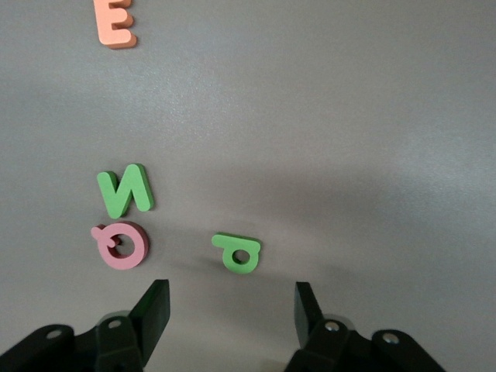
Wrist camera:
Query: Let's figure out how wide the pink letter at pixel <105, 235> is. I need it in cm.
Result: about 3.4 cm
Query: Can you measure the small green letter at pixel <133, 186> to the pink letter at pixel <105, 235>, in cm?
Result: about 4.0 cm
